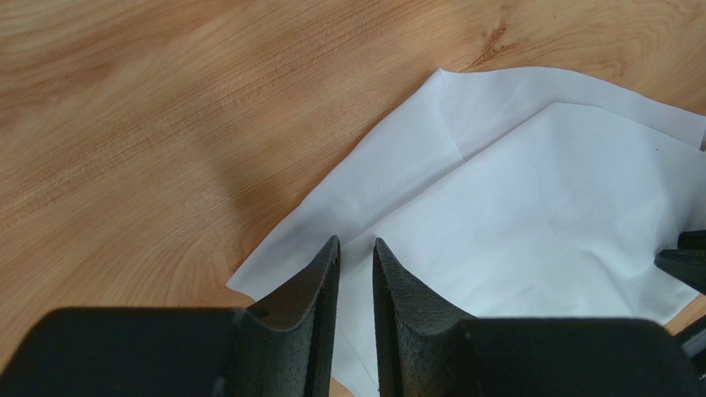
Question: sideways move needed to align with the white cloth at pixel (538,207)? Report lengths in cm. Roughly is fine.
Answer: I'd say 9 cm to the right.

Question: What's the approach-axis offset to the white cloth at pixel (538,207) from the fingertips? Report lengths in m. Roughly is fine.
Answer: Around 0.03 m to go.

